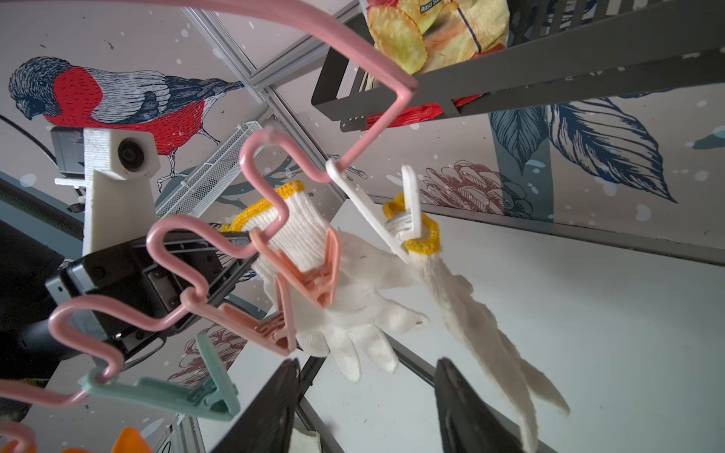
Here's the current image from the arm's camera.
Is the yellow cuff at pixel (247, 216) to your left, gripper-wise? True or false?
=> true
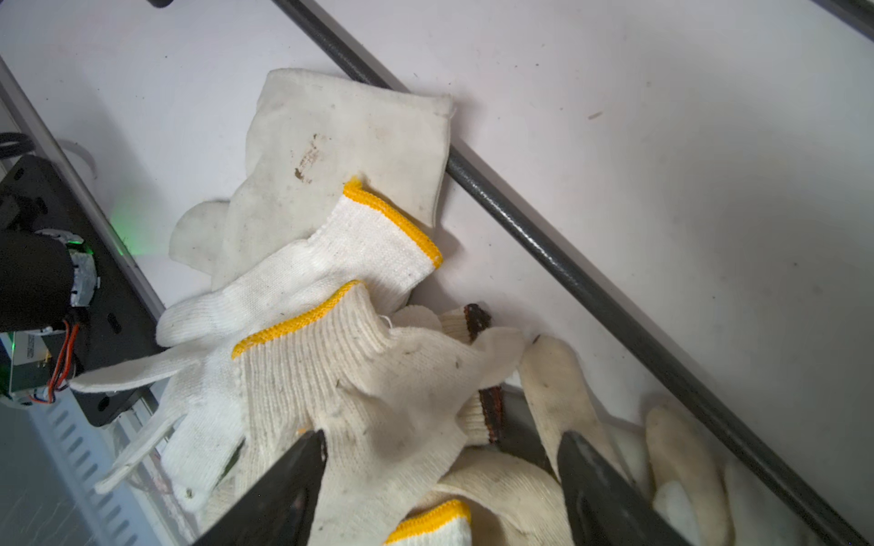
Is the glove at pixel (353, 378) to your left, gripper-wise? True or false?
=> true
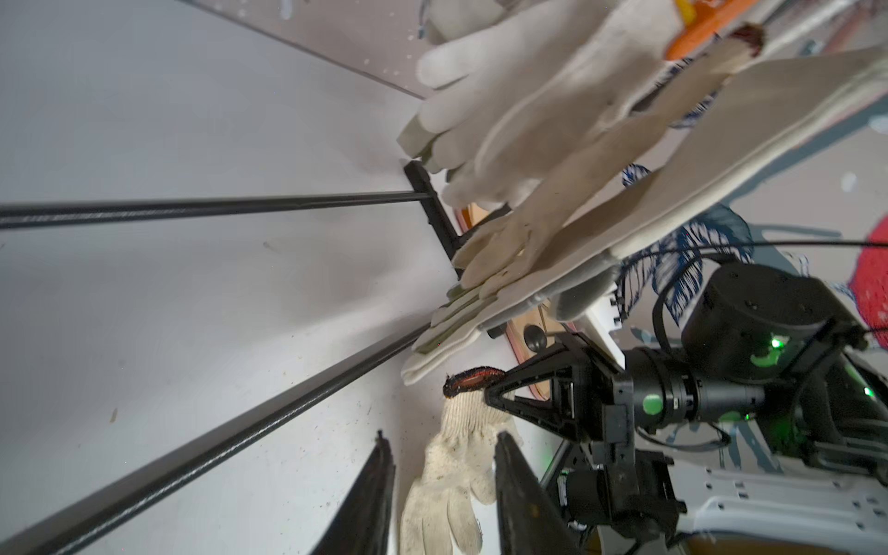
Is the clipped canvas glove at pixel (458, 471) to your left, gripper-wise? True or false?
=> false
